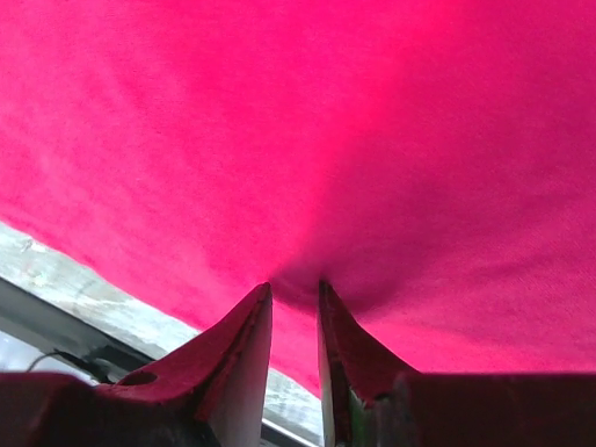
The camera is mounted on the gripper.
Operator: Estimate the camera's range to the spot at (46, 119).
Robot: about 5.0 inches
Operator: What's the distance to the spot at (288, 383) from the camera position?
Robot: about 9.7 inches
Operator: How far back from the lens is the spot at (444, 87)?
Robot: about 3.2 inches
